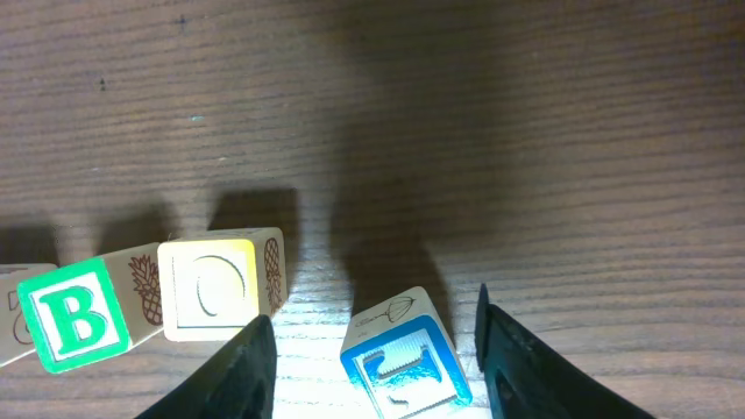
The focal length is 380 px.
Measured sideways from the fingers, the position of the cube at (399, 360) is 1 centimeter right.
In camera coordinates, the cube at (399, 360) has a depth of 11 centimeters.
